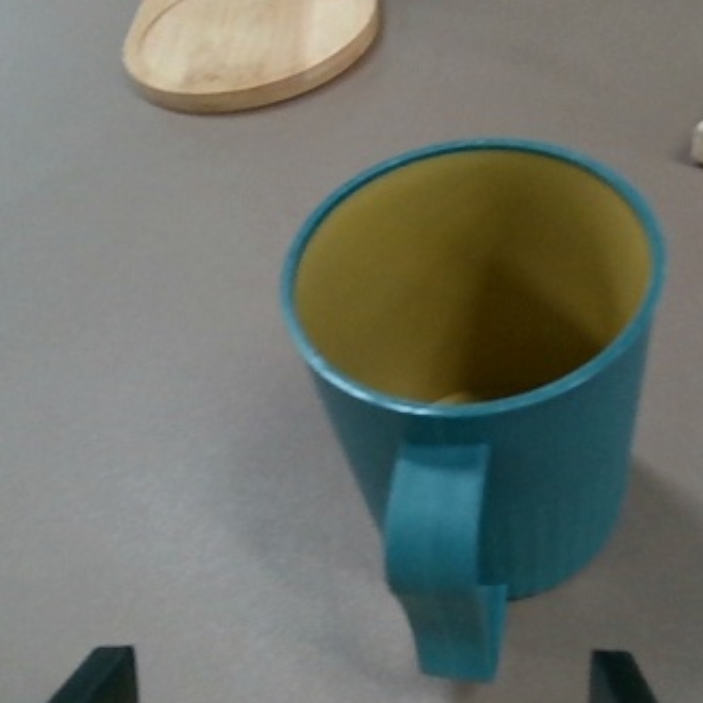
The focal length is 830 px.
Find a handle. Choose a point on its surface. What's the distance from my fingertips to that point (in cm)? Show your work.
Where the fingertips would meet: at (362, 702), depth: about 16.4 cm
Handle: at (434, 513), depth: about 15.7 cm
Ahead = object depth - fingertip depth = 15.7 - 16.4 = -0.7 cm
Right of the fingertips: about 1.4 cm
Down from the fingertips: about -3.9 cm
Straight-line distance = sqrt(ahead^2 + right^2 + down^2) = sqrt((-0.7)^2 + 1.4^2 + (-3.9)^2) = 4.2 cm
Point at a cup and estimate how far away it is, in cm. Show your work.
Position in the image: (473, 285)
Edge pixels: (423, 149), (585, 565)
Size in pixels = sqrt((585 - 423)^2 + (565 - 149)^2) = 446 px
Actual size: about 11.8 cm
Distance = focal length * actual size / size in pixels = 830 * 11.8 / 446 = 22.0 cm
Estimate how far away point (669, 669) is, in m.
0.21
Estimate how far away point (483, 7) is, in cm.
43.7
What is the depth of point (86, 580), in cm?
25.4
